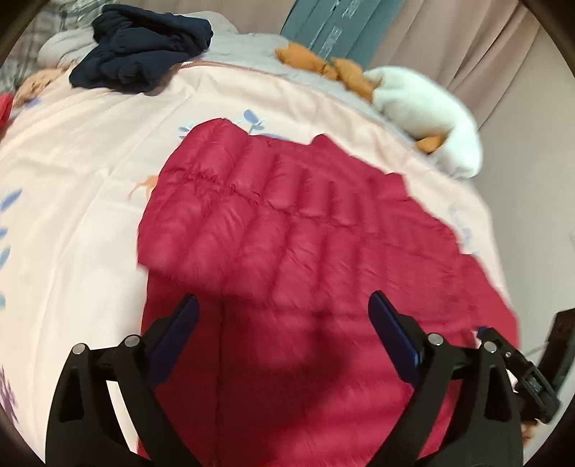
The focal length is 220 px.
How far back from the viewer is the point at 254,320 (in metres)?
0.140

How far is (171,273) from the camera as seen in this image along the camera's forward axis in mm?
131

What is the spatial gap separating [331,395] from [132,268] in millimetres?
181

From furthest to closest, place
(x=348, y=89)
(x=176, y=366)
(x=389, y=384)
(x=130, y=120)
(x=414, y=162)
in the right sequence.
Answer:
(x=348, y=89)
(x=414, y=162)
(x=130, y=120)
(x=389, y=384)
(x=176, y=366)

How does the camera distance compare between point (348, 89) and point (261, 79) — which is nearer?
point (261, 79)

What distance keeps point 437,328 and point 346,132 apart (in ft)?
1.326

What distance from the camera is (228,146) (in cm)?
18.6

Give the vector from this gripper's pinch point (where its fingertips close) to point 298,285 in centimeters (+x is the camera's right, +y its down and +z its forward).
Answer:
(1.0, 0.3, 2.7)

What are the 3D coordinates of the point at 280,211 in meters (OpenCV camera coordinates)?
(-0.003, -0.019, 0.186)

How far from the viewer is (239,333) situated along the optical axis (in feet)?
0.435

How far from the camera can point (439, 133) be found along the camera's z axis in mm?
476

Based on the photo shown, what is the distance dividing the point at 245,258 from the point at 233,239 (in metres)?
0.017

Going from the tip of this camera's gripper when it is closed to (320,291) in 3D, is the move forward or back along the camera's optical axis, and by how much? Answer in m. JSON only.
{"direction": "forward", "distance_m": 0.031}

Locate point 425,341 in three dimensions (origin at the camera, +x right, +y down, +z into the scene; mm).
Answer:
(55, 42, 66)

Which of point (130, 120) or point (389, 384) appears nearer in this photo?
point (389, 384)

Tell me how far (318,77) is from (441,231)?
57.2 centimetres

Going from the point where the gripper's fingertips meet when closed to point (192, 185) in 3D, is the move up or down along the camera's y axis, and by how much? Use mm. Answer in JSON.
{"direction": "up", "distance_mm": 71}

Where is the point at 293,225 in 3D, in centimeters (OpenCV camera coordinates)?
(0.7, -0.7, 18.1)

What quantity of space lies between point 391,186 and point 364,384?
0.972ft

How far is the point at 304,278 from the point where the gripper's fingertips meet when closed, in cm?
3.4

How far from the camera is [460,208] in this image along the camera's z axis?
0.574 meters

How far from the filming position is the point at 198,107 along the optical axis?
32.8 centimetres

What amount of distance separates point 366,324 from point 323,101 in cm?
42.2

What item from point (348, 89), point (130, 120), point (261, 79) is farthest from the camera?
point (348, 89)

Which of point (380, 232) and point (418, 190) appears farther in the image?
point (418, 190)

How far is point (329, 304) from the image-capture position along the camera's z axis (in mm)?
160

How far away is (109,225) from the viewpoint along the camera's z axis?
0.159 m
